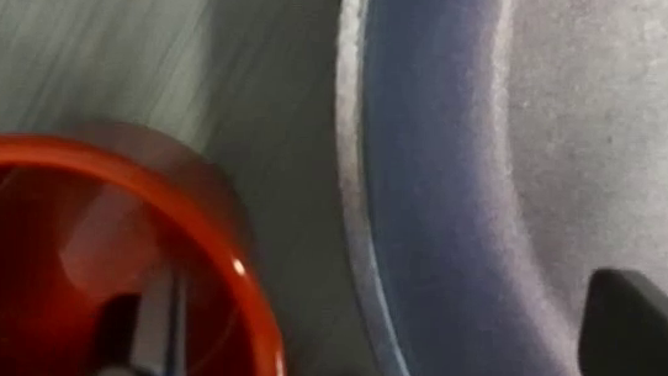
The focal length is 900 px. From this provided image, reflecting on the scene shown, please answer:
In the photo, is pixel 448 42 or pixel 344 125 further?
pixel 448 42

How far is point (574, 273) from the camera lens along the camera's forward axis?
23.4 cm

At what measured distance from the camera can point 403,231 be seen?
193 millimetres

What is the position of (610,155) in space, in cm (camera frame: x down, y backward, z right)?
(-0.8, -23.1, 6.6)

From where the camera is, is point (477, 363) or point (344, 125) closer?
point (344, 125)

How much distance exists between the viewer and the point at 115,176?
0.150m

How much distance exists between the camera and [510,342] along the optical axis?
0.225 meters

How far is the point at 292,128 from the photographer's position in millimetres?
232

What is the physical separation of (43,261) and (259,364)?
0.097m

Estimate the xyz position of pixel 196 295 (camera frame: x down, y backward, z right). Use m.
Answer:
(0.026, -0.212, -0.033)

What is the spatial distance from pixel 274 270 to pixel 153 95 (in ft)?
0.182

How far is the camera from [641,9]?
0.226 meters

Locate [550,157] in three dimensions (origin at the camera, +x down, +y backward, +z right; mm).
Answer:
(-7, -230, 52)

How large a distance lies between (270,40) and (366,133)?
0.064 m

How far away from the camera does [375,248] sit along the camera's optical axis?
0.178m

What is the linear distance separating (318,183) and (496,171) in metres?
0.044

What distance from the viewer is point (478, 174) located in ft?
0.734

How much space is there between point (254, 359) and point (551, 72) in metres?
0.110

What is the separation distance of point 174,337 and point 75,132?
10.0 centimetres

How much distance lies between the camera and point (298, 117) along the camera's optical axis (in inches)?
9.13

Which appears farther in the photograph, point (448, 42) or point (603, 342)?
point (448, 42)
